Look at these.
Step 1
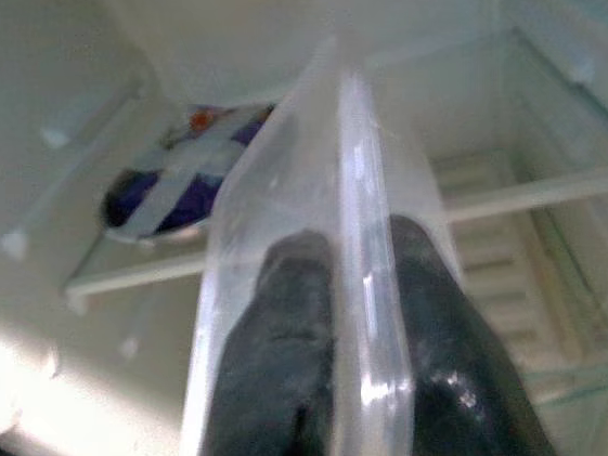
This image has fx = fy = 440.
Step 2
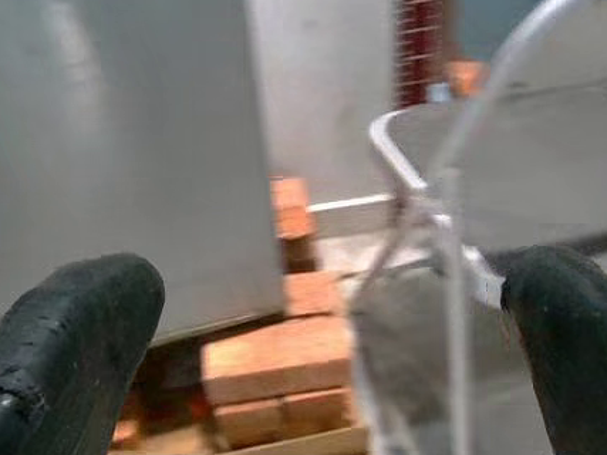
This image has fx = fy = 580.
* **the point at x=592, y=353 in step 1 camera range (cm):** 30
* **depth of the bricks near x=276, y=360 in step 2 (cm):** 78
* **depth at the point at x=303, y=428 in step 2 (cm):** 84
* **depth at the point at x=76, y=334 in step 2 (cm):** 7
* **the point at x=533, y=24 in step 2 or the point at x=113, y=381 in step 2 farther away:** point at x=533, y=24 in step 2
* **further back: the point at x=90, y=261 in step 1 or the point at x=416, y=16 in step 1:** point at x=416, y=16 in step 1
